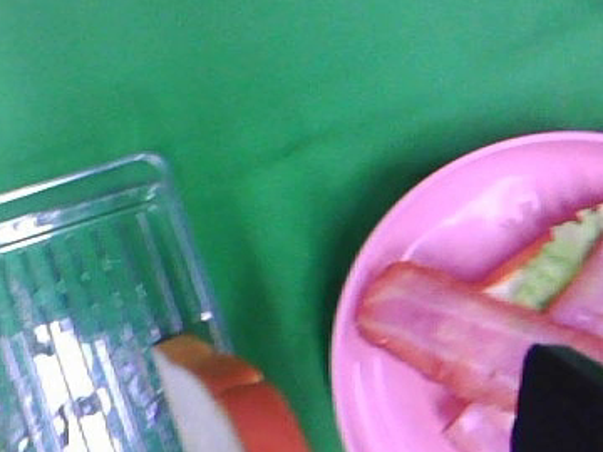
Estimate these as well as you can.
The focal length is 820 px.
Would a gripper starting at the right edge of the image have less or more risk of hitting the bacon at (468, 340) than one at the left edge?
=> More
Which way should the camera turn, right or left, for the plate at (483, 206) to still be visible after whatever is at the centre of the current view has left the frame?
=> Right
